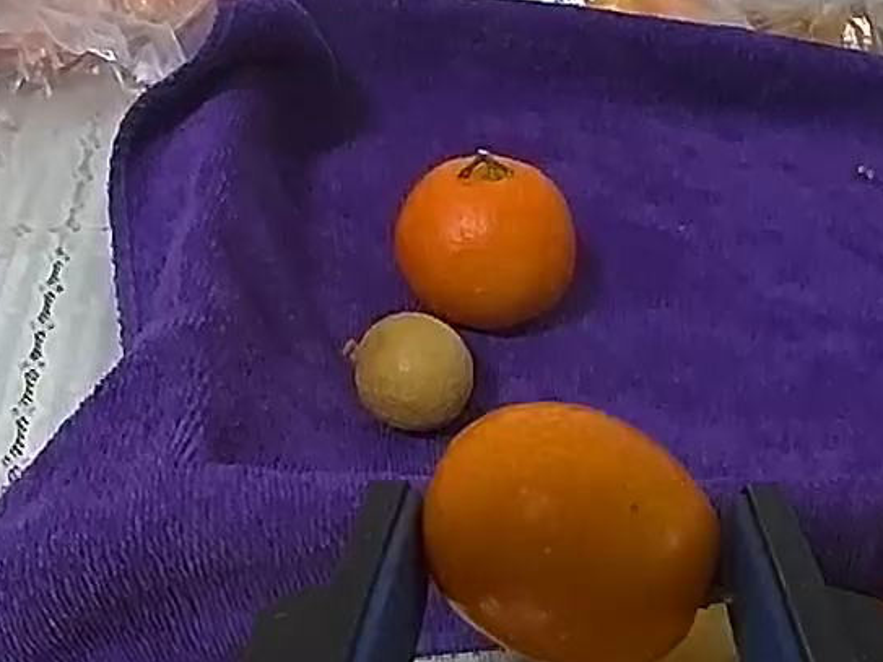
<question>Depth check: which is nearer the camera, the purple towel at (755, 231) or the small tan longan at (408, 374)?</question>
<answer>The nearer to the camera, of the purple towel at (755, 231) and the small tan longan at (408, 374), is the small tan longan.</answer>
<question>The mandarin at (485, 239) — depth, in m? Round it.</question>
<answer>In camera coordinates, the mandarin at (485, 239) has a depth of 0.22 meters.</answer>
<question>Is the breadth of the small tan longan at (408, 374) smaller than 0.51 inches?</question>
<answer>No</answer>
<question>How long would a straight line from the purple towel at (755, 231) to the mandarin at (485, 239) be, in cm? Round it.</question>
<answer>The mandarin at (485, 239) lies at a distance from the purple towel at (755, 231) of about 11 centimeters.</answer>
